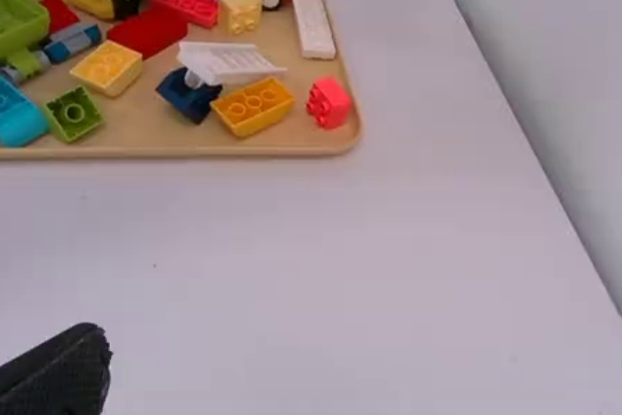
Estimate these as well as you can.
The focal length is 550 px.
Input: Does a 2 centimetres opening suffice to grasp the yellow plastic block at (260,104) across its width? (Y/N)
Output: N
